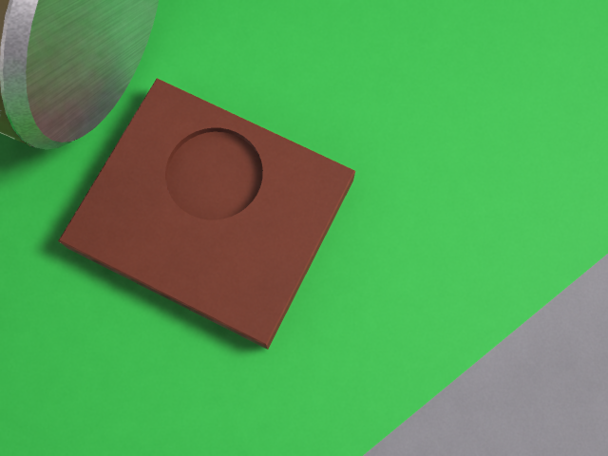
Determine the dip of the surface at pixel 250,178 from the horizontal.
0°

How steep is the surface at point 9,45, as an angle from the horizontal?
57°

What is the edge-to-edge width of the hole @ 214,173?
1.3 in

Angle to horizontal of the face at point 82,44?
90°

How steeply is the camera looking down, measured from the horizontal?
75°

